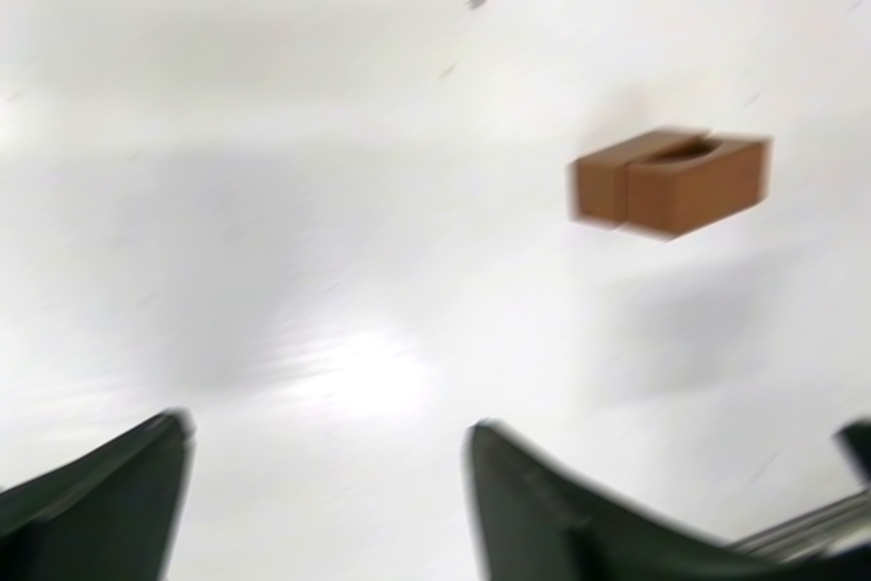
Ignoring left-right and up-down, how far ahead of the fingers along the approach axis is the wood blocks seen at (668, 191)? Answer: 15.0 cm
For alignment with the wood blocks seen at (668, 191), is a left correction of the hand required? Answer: no
